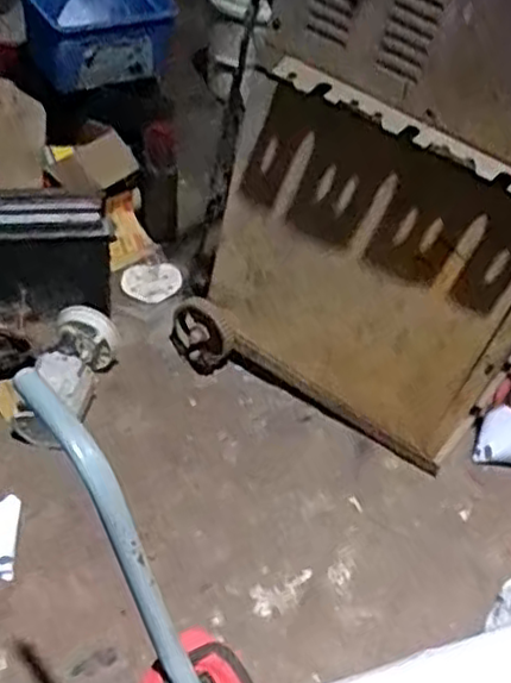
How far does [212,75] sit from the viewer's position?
2124 mm

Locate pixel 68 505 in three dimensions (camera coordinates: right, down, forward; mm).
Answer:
(-283, 247, 1134)

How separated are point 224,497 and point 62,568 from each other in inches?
10.30

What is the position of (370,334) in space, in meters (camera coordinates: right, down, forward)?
(0.173, -0.005, 1.203)

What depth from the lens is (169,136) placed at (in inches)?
58.18

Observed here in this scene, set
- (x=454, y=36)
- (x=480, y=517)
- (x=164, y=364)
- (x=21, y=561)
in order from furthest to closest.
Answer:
(x=164, y=364) → (x=480, y=517) → (x=21, y=561) → (x=454, y=36)

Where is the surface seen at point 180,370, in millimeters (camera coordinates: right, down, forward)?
(-132, 54, 1348)

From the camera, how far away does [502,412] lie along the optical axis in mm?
1251

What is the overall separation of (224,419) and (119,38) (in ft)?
2.516

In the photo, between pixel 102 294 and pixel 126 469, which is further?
pixel 102 294

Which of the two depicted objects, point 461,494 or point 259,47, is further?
point 461,494

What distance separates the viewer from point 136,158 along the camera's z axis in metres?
1.617

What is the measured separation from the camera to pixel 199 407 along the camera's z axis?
1.298 m

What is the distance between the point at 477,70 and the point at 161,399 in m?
0.675

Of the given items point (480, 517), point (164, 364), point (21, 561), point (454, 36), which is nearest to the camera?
point (454, 36)

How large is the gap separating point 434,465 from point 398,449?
0.062m

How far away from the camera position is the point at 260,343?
4.282ft

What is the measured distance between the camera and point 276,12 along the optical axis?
102.5 cm

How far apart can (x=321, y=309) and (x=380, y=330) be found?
0.339 ft

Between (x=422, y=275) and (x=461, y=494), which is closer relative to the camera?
(x=422, y=275)

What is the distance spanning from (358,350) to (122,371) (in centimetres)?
41.4

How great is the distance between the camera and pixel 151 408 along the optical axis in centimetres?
128.3

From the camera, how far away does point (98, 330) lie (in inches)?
49.46
